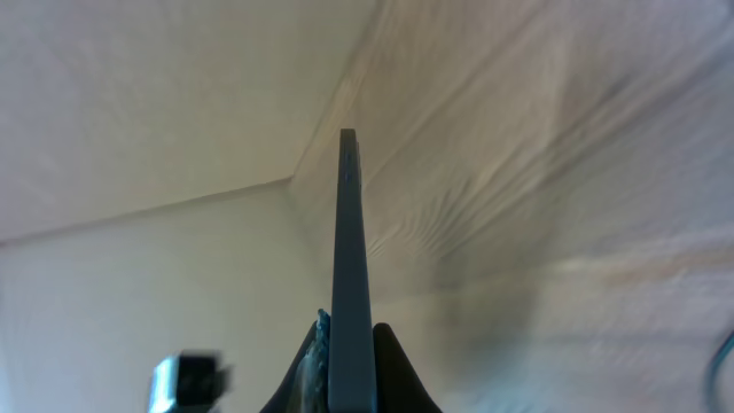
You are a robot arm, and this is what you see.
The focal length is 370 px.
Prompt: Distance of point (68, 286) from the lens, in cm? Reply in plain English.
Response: Point (68, 286) appears at a camera distance of 74.5 cm.

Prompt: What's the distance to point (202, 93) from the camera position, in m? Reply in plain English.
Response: Measured from the camera, point (202, 93) is 0.511 m away.

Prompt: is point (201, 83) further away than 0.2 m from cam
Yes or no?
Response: yes

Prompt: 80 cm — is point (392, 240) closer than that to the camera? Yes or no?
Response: yes

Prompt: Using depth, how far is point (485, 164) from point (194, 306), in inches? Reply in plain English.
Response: The distance separating point (485, 164) and point (194, 306) is roughly 28.6 in.

